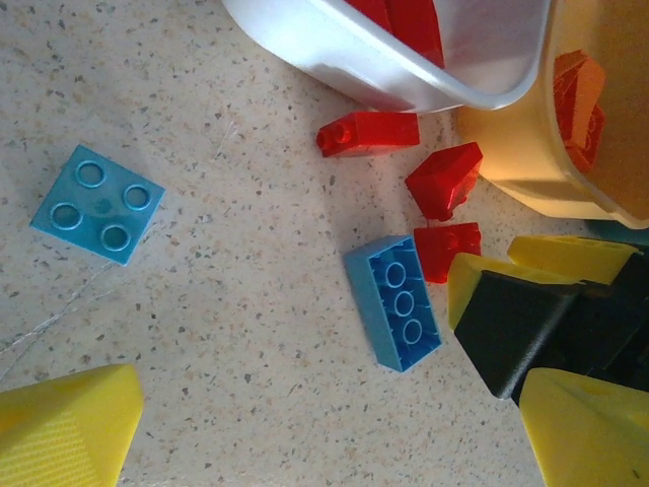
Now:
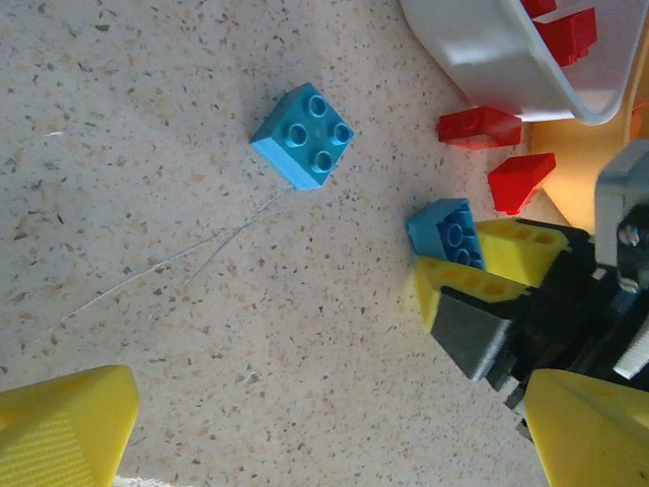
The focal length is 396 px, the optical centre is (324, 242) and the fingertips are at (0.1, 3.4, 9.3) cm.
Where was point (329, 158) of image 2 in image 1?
[123, 231]
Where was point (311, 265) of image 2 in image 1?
[161, 345]
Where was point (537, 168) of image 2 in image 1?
[459, 163]
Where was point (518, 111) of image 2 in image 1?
[410, 106]
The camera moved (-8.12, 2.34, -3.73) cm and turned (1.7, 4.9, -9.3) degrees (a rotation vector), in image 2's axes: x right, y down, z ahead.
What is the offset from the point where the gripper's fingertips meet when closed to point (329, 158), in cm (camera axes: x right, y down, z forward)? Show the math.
Same point in image 1: (123, 231)
Lens distortion: small
With the camera's turn undone = (123, 231) rotated by (-1.7, -4.9, 9.3) degrees = (83, 206)
Parallax in x = 83 - 329 = -246 px
Pixels from centre = 83 - 324 = -241 px
Depth = (focal length * move right - pixels from centre * move ahead) / parallax = (396 * (-8.12) - (-241) * (-3.73)) / (-246) = (-3215.52 - 898.93) / (-246) = -4114.45 / (-246) = 16.7 cm
Right of the camera = (x - centre x) * depth / focal length = (329 - 324) * 16.7 / 396 = 0.2 cm
Down from the camera = (y - centre y) * depth / focal length = (158 - 242) * 16.7 / 396 = -3.5 cm
From the fingertips = (right, down, depth) - fingertips = (0.2, -3.5, 16.7) - (0.1, 3.4, 9.3) = (0.1, -6.9, 7.4) cm
Between the fingers? no
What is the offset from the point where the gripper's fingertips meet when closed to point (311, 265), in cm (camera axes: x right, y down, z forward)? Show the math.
Same point in image 1: (161, 345)
Lens distortion: small
With the camera's turn undone = (161, 345) rotated by (-1.7, -4.9, 9.3) degrees = (102, 330)
Parallax in x = 102 - 311 = -209 px
Pixels from centre = 102 - 324 = -222 px
Depth = (focal length * move right - pixels from centre * move ahead) / parallax = (396 * (-8.12) - (-222) * (-3.73)) / (-209) = (-3215.52 - 828.06) / (-209) = -4043.58 / (-209) = 19.3 cm
Right of the camera = (x - centre x) * depth / focal length = (311 - 324) * 19.3 / 396 = -0.6 cm
Down from the camera = (y - centre y) * depth / focal length = (265 - 242) * 19.3 / 396 = 1.1 cm
From the fingertips = (right, down, depth) - fingertips = (-0.6, 1.1, 19.3) - (0.1, 3.4, 9.3) = (-0.7, -2.3, 10.0) cm
Between the fingers? no
